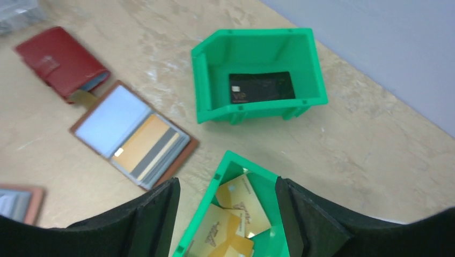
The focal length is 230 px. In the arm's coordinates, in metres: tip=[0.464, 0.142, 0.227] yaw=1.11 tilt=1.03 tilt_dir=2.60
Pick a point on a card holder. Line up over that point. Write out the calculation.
Card holder: pixel (60, 61)
Going straight down, the gripper lands at: (213, 176)
Gap right in the picture ≈ -0.219 m
Gap up in the picture ≈ 0.162 m
Picture right, in the arm's axes = (cos(yaw), sin(yaw)) = (cos(1.11), sin(1.11)) = (0.445, 0.896)
Picture up, in the arm's axes = (-sin(yaw), cos(yaw)) = (-0.896, 0.445)
Move = gap right * picture right + gap up * picture up = -0.219 * (0.445, 0.896) + 0.162 * (-0.896, 0.445) = (-0.243, -0.124) m
New position = tip + move = (0.464, 0.142) + (-0.243, -0.124) = (0.221, 0.018) m
Length of the move = sqrt((-0.243)^2 + (-0.124)^2) = 0.273 m
Lined up to begin with (within 0.02 m)? 0.273 >= 0.02, so no
